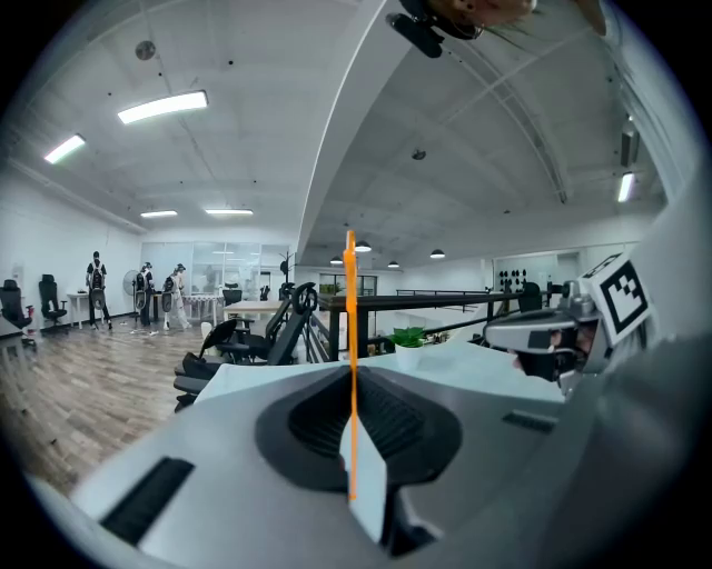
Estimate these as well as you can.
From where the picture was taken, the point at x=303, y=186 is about 384 centimeters away.
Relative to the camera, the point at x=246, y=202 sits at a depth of 422 centimeters.
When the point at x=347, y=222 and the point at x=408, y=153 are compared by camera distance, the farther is the point at x=347, y=222.
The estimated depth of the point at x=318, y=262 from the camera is 658 centimeters.
